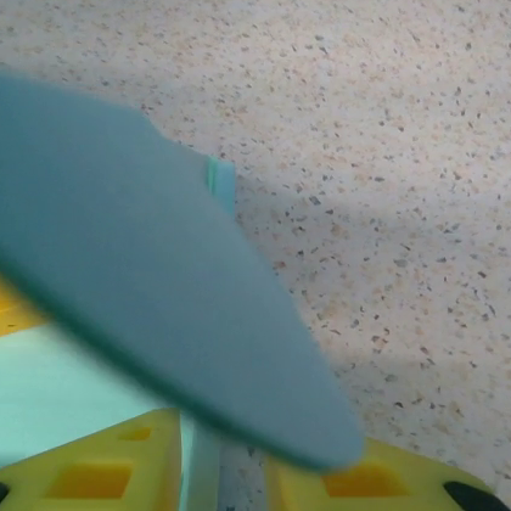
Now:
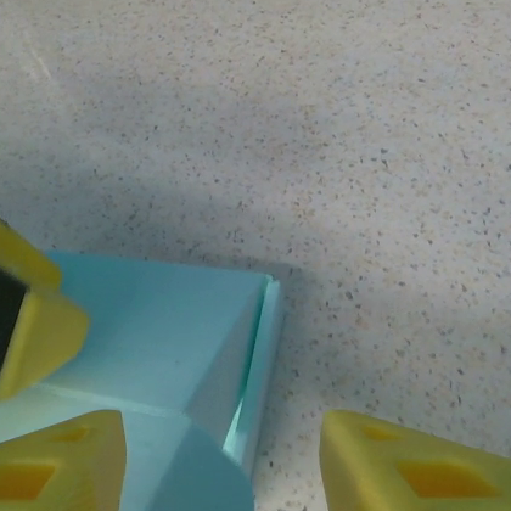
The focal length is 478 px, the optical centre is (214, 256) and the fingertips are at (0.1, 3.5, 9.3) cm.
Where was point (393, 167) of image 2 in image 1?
[335, 53]
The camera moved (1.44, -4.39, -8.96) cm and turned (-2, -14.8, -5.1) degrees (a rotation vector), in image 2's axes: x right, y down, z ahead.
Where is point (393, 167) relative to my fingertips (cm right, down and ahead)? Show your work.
Same point in image 1: (335, 53)
Lens distortion: small
Without the rotation = (335, 53) rotated by (2, 14.8, 5.1) degrees = (504, 27)
Shift in y = 27 - 167 = -140 px
Pixels from centre = 27 - 256 = -229 px
Depth = (focal length · move down - pixels from centre · move ahead) / shift = (478 · (-4.39) - (-229) · (-8.96)) / (-140) = (-2098.42 - 2051.84) / (-140) = -4150.26 / (-140) = 29.6 cm
Right of the camera = (x - centre x) · depth / focal length = (393 - 214) · 29.6 / 478 = 11.1 cm
Down from the camera = (y - centre y) · depth / focal length = (167 - 256) · 29.6 / 478 = -5.5 cm
From the fingertips = (right, down, depth) - fingertips = (11.1, -5.5, 29.6) - (0.1, 3.5, 9.3) = (11.0, -9.0, 20.3) cm
Between the fingers? no
